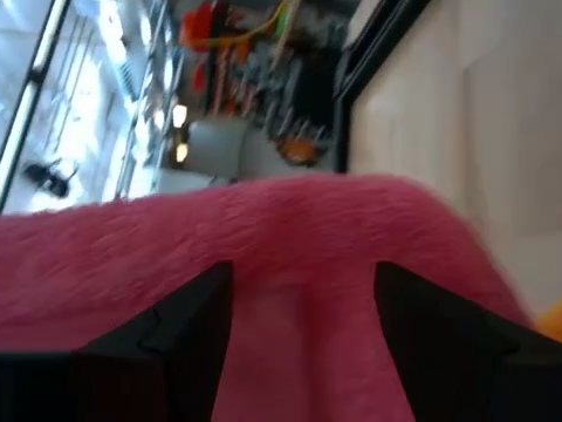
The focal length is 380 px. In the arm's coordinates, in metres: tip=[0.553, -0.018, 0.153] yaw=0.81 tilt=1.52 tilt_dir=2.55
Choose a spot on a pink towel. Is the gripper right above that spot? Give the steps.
Pink towel: pixel (287, 235)
Going straight down, the gripper lands at: (312, 280)
Error right in the picture: about 0.012 m, ignoring height (the point only appears left of the landing spot because of the viewpoint)
Error up in the picture: about 0.000 m
Picture right, in the arm's axes = (cos(yaw), sin(yaw)) = (cos(0.81), sin(0.81)) = (0.689, 0.724)
Picture up, in the arm's axes = (-sin(yaw), cos(yaw)) = (-0.724, 0.689)
Move = error right * picture right + error up * picture up = 0.012 * (0.689, 0.724) + 0.000 * (-0.724, 0.689) = (0.008, 0.009) m
New position = tip + move = (0.553, -0.018) + (0.008, 0.009) = (0.561, -0.009) m
Length of the move = sqrt(0.008^2 + 0.009^2) = 0.012 m
Lined up (within 0.02 m)? 0.012 < 0.02, so yes
